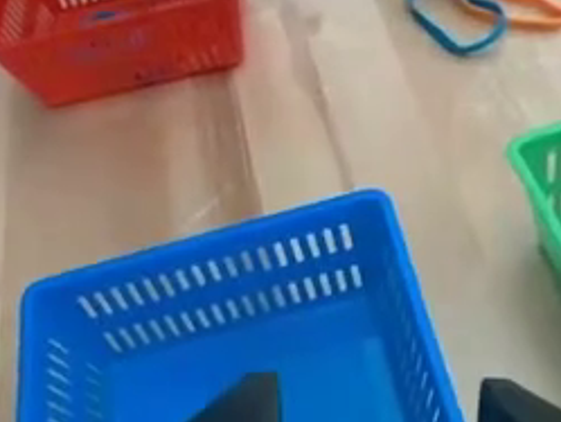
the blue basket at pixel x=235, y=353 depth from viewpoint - 32 cm
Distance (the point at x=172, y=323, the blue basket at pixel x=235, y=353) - 3 cm
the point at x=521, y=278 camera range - 31 cm
